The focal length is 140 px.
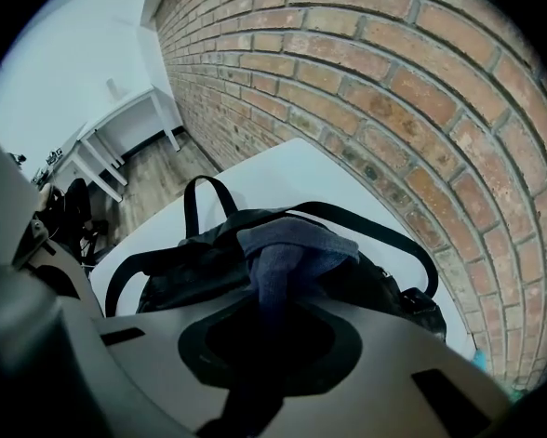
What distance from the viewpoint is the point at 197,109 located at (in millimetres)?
789

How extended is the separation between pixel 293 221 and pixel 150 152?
227.9cm

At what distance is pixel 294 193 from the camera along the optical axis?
10.29 inches

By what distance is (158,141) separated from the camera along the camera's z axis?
1483 mm

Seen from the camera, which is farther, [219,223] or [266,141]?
[266,141]

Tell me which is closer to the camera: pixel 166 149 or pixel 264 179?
pixel 264 179

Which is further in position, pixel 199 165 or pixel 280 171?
pixel 199 165

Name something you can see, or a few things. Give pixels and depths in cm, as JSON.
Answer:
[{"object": "blue cloth", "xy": [292, 246], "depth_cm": 11.1}, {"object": "backpack", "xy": [181, 267], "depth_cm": 14.4}]

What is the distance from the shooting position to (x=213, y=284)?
5.48 inches

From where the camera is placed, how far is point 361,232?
23.3 centimetres

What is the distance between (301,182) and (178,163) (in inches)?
62.86

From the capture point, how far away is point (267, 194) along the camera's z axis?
0.255 metres

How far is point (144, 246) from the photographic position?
0.191m

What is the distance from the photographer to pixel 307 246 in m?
0.112

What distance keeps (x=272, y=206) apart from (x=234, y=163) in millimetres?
714

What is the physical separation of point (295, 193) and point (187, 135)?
2028mm

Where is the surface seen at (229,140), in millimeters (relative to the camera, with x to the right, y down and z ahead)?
(-245, -438, 704)

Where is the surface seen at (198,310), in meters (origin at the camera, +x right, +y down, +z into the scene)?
(-0.042, 0.052, 0.065)
